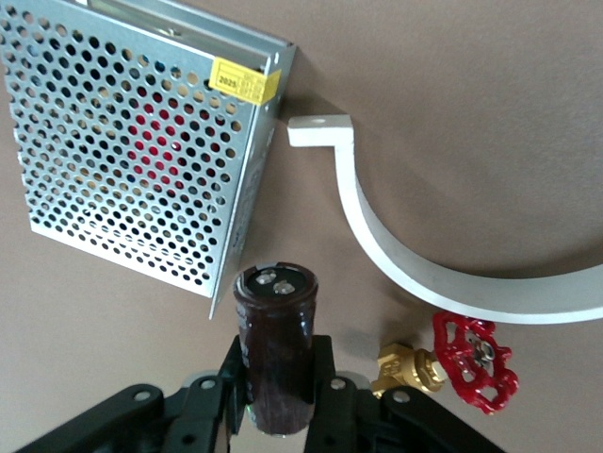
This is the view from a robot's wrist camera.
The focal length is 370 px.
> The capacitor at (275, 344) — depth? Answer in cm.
Its depth is about 12.0 centimetres.
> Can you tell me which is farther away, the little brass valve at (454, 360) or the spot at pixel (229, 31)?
The little brass valve at (454, 360) is further away.
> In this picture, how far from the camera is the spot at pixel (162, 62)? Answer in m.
Estimated at 0.122 metres.
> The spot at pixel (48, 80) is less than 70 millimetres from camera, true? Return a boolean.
false
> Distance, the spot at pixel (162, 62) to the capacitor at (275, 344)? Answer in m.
Around 0.101 metres, point to point.
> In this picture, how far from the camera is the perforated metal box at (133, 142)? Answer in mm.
About 141 millimetres.
